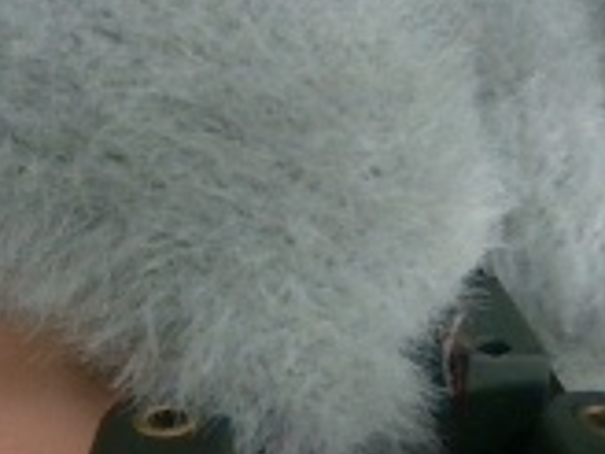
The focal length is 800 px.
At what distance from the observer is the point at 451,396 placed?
81mm

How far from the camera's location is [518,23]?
3.84 inches

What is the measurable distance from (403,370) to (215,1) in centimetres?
4.1

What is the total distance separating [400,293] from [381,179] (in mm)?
12

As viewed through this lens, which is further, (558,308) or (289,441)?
(558,308)

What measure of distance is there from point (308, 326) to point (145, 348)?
0.052 feet

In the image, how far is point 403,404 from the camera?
0.265 feet

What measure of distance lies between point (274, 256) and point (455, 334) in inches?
0.82

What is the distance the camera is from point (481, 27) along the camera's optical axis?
0.313ft

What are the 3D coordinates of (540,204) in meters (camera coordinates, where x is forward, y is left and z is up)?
(0.099, -0.029, 0.003)

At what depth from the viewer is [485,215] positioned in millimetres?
90

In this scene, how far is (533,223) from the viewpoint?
99mm

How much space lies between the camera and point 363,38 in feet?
0.279

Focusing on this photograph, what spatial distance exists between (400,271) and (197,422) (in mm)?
26

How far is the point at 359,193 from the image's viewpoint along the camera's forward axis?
83mm

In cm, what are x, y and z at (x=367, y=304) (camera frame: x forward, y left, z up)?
(8.1, -0.6, -0.8)

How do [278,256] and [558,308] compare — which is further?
[558,308]

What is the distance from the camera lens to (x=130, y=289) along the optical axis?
78mm

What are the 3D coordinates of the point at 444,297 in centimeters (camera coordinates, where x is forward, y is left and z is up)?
(8.6, -1.5, -0.8)
